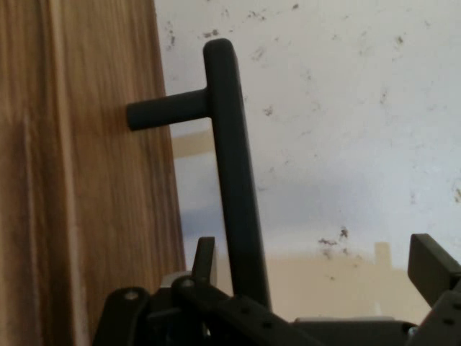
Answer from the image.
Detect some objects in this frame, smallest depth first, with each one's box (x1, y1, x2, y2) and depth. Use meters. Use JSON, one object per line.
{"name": "brown wooden door", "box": [0, 0, 184, 346], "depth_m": 0.161}
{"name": "black metal handle", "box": [127, 39, 270, 308], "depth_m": 0.196}

